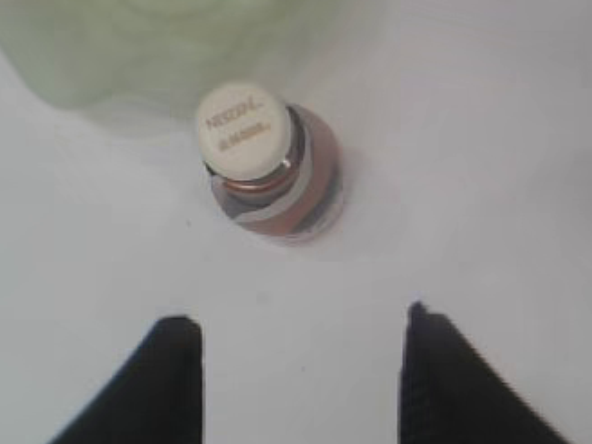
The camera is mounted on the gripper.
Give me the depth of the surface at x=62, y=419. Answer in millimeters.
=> 454
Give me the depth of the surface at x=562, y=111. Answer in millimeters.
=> 438
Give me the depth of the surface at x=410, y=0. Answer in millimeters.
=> 452
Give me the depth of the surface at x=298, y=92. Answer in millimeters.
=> 454
